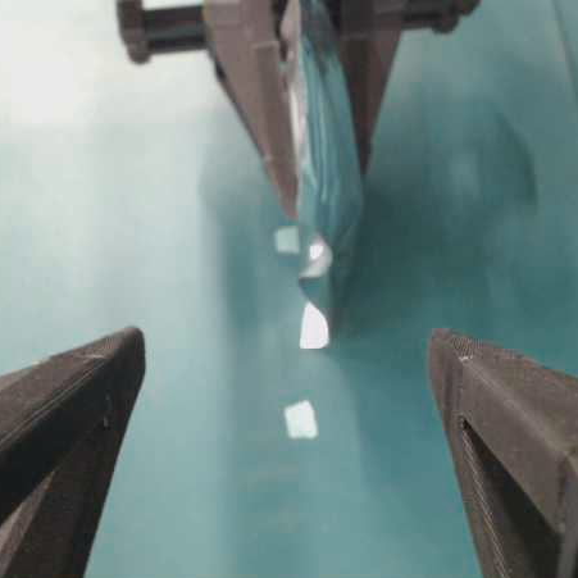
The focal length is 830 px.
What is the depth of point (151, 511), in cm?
22.1
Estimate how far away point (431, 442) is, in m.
0.224
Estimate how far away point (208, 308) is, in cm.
24.0
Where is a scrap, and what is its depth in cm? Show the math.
Position in the image: (299, 418)
Opposite edges: (297, 402), (304, 439)
Size in pixels = √((304 - 297)² + (439 - 402)²) = 38 px
Physical size ≈ 1.0 cm
Depth = focal length · physical size / size in pixels = 830 · 1.0 / 38 = 21.8 cm
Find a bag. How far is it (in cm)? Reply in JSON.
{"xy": [324, 154], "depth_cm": 14.3}
